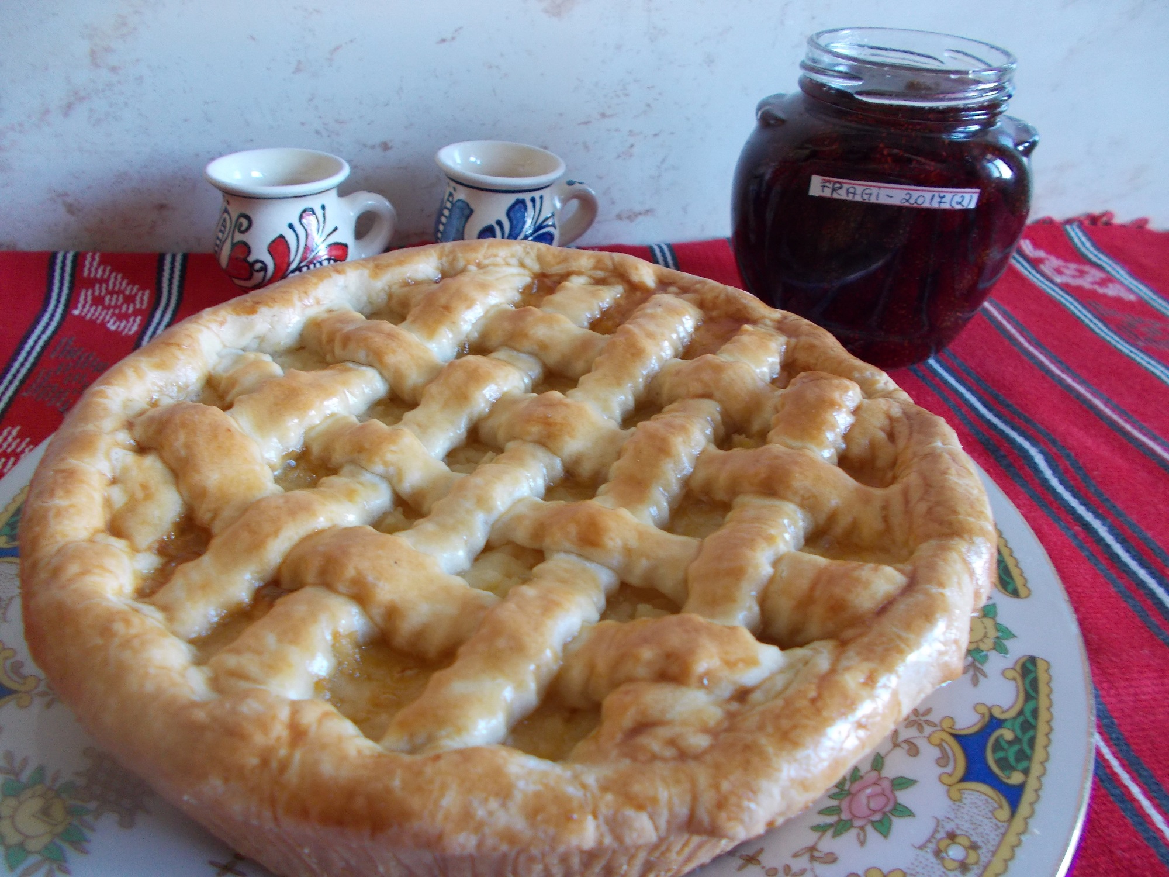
Input: Give the 3D distance separating the handwritten jar label seen at (893, 193) and the white ceramic mug seen at (290, 214). (Unit: centimeters) Round it.
Output: About 25 cm
Input: Report the depth value at the handwritten jar label. (Unit: centimeters) Round it.
Output: About 44 cm
Input: Calculate the distance from the spot at pixel (532, 211) to the glass jar of jam seen at (884, 189). (Unit: centimeters) Round it.
Output: About 16 cm
